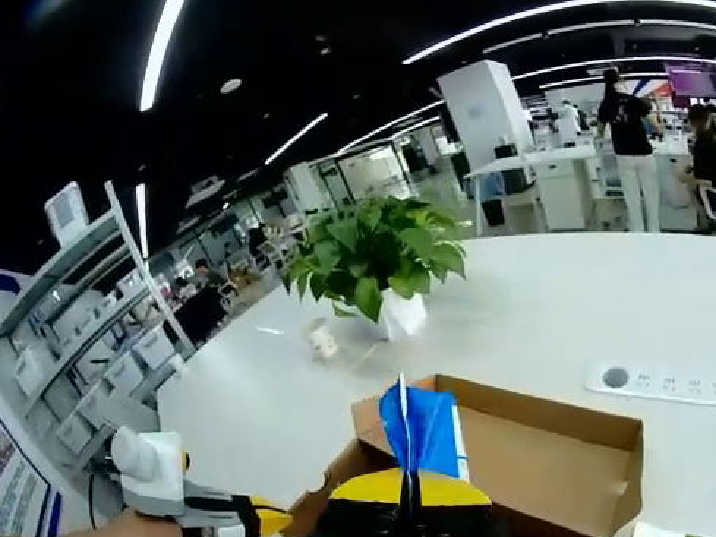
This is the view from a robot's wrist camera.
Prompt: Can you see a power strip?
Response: Yep.

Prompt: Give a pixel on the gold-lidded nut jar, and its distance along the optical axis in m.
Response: Not in this picture.

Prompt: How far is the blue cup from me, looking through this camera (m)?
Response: Not in this picture.

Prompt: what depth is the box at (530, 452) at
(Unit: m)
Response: Around 0.25 m.

